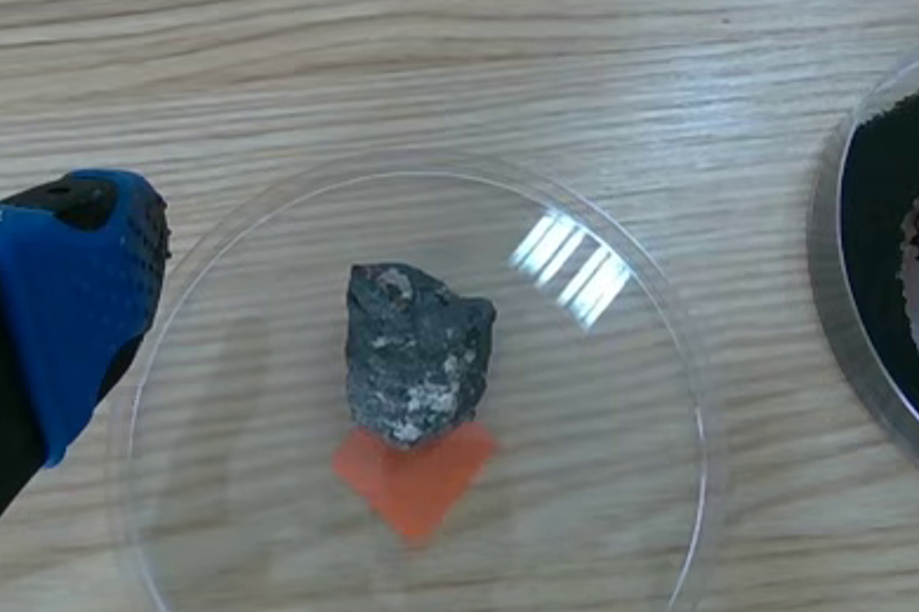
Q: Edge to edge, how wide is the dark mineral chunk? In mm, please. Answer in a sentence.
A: I'd estimate 22 millimeters.
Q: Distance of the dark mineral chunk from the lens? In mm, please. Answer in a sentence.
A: That's 141 millimeters.
